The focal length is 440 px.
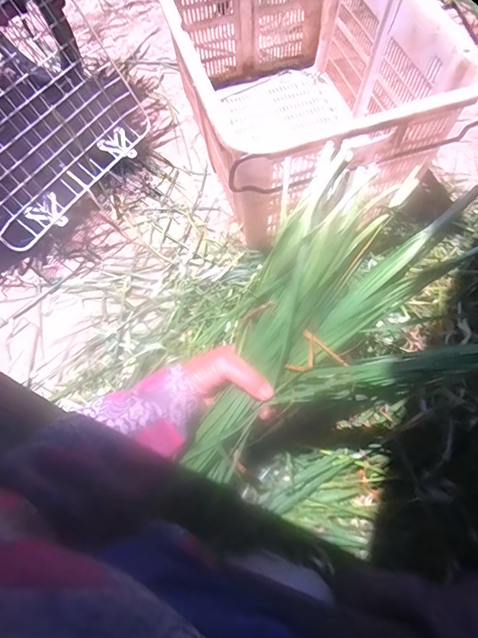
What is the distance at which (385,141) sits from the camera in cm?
76.1

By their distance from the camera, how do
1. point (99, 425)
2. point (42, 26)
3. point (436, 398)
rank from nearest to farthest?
point (99, 425), point (436, 398), point (42, 26)

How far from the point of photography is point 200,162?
3.749 ft

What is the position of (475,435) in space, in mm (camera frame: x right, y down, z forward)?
(364, 177, 693)

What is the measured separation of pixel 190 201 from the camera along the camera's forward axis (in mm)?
1090

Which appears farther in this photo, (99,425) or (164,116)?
(164,116)

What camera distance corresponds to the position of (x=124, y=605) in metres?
0.219

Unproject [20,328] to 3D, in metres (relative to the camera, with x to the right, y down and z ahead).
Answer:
(-0.467, 0.017, 0.963)

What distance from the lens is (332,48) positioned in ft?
3.931

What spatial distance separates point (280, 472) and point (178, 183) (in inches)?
30.97

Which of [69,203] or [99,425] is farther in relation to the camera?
[69,203]

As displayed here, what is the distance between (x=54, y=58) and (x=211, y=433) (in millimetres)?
856

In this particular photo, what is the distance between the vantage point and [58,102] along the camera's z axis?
879mm

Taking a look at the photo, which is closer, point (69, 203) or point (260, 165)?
point (260, 165)

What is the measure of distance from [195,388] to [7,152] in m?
0.676

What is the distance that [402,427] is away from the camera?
0.621 metres

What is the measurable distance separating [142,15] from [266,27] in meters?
0.492

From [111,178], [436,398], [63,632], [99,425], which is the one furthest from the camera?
[111,178]

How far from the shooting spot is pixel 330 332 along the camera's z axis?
1.465 feet

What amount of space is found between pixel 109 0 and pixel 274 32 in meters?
0.646

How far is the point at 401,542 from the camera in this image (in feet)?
1.895

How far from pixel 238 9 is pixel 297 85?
258 millimetres

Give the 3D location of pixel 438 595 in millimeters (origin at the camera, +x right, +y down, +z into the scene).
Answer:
(175, 241, 407)
